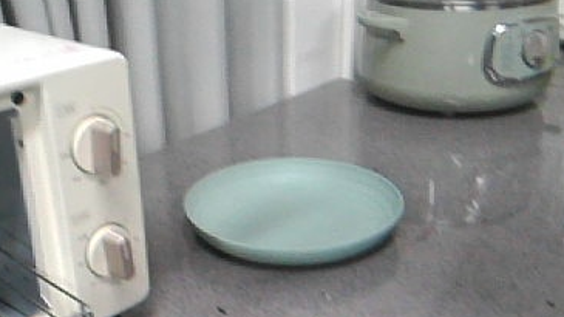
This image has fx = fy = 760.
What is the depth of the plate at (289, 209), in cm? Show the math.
Real size: about 19.4 cm
Opposite edges: (186, 211), (402, 211)
Size in the image = 402 - 186 = 216 px
Distance from the camera = focal length * real size / size in the image = 760 * 19.4 / 216 = 68.3 cm
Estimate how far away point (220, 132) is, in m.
0.927
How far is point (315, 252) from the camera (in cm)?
61.1
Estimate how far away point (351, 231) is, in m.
0.674
